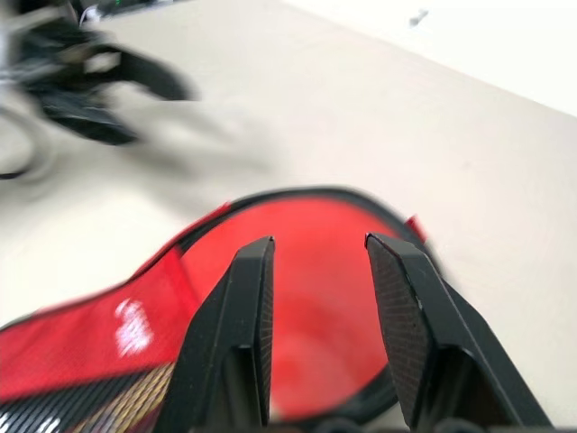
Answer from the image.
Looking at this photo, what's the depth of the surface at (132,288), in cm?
Depth: 22.4 centimeters.
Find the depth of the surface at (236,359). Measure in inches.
It's about 2.4 inches away.
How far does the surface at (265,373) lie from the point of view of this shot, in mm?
That's 66 millimeters.
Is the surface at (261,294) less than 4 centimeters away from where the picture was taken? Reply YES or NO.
NO
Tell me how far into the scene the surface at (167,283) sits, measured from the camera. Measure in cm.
The camera is 22.6 centimeters from the surface at (167,283).
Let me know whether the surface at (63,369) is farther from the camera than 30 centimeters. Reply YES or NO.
NO
